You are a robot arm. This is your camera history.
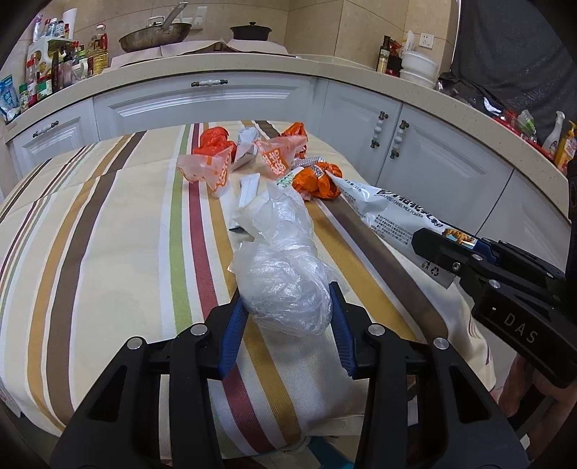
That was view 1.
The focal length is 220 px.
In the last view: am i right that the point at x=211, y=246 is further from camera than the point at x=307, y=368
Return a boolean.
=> true
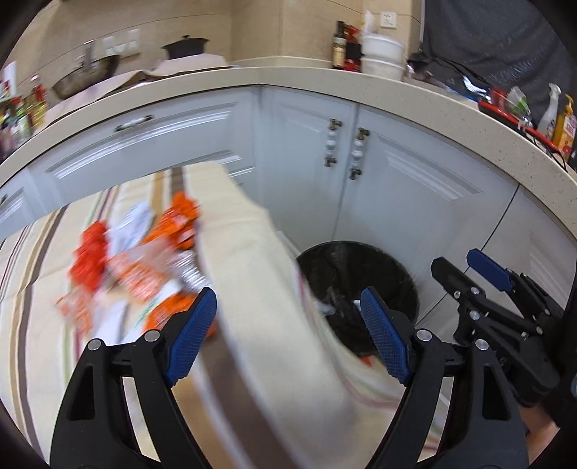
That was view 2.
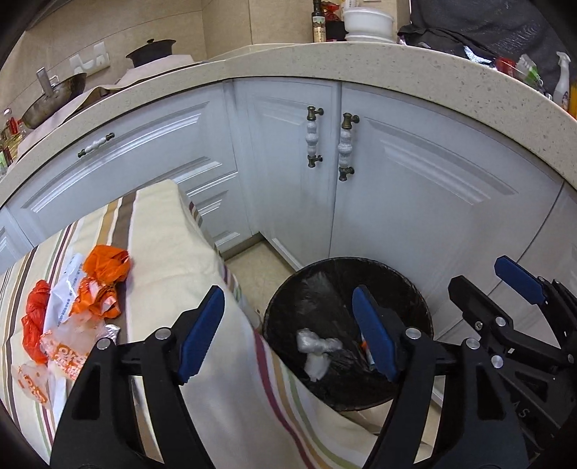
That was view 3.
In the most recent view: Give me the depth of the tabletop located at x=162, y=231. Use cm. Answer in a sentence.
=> The camera is 22.3 centimeters from the tabletop located at x=162, y=231.
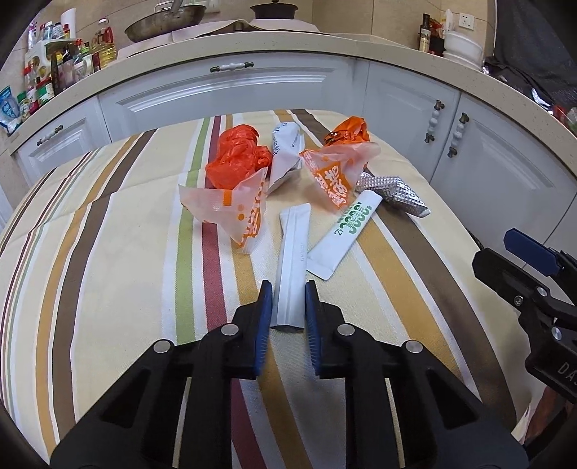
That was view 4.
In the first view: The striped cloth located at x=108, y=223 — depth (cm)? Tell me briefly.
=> 17.6 centimeters from the camera.
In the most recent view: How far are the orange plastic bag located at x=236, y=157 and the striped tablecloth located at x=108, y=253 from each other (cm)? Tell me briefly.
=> roughly 13.7 centimeters
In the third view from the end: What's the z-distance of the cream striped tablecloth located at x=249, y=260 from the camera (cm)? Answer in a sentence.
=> I'd say 22.0 centimeters.
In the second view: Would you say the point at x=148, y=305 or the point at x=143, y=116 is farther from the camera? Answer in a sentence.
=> The point at x=143, y=116 is further away.
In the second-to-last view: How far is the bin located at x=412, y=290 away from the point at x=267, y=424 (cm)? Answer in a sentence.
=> I get 32.7 centimeters.
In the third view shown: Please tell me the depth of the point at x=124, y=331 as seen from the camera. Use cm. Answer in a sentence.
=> The depth is 13.5 centimeters.
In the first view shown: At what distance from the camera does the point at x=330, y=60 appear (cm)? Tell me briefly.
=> Close to 74.1 centimeters.
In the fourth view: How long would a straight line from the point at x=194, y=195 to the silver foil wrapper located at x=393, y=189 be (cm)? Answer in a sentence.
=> It comes to 15.0 centimeters.
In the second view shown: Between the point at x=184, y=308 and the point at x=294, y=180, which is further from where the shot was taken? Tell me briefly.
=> The point at x=294, y=180, by depth.
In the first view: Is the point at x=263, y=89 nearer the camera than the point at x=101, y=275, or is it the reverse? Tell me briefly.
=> Closer: the point at x=101, y=275
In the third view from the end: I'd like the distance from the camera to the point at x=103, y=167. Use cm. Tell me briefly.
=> 45.9 centimeters or so.
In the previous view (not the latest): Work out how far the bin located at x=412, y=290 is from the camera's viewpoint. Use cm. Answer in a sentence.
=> The camera is 34.2 centimeters from the bin located at x=412, y=290.
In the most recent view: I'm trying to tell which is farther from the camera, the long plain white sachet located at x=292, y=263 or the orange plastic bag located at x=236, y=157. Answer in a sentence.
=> The more distant is the orange plastic bag.
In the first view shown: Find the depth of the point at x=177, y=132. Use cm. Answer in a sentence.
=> It's roughly 37.9 centimeters from the lens.
